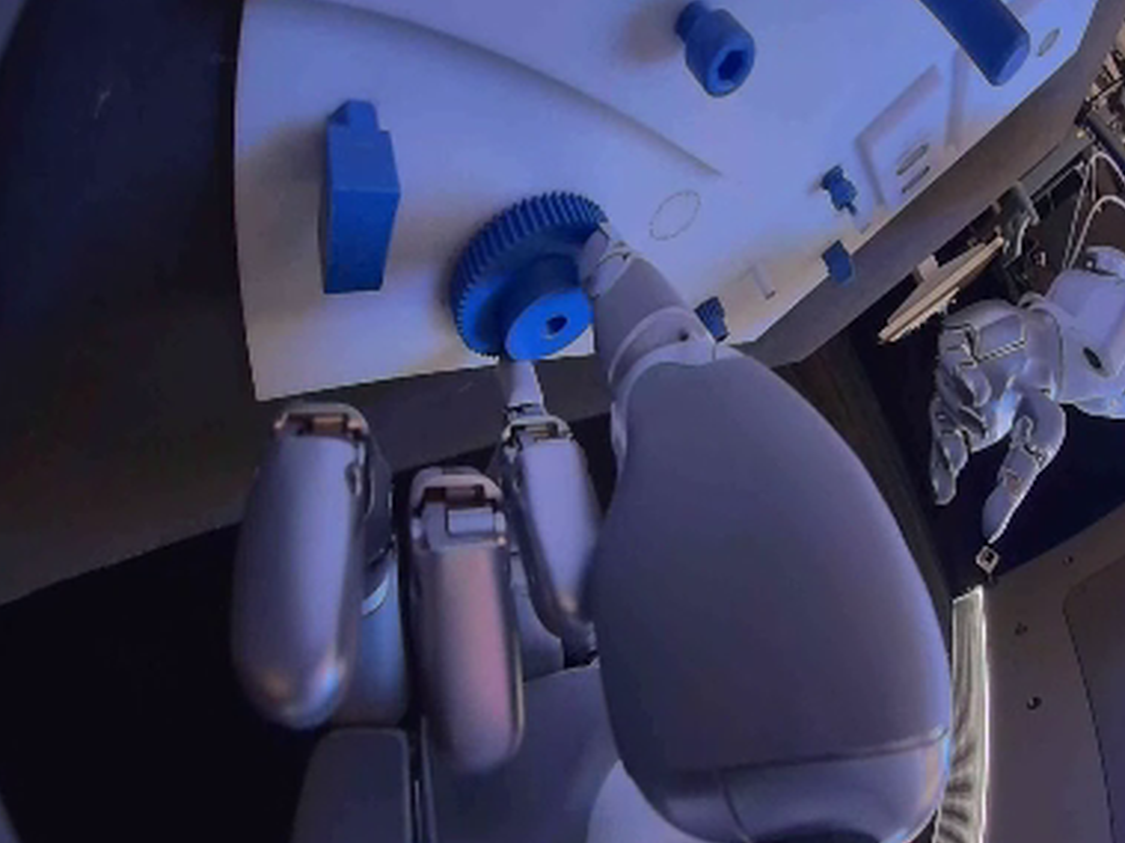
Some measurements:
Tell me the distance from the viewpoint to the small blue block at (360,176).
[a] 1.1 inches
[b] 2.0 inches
b
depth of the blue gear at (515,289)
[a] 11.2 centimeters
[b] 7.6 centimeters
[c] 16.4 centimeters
a
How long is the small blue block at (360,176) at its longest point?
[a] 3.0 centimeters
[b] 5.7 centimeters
a
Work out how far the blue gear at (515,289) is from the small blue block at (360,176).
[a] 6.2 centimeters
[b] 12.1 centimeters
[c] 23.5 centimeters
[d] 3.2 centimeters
a
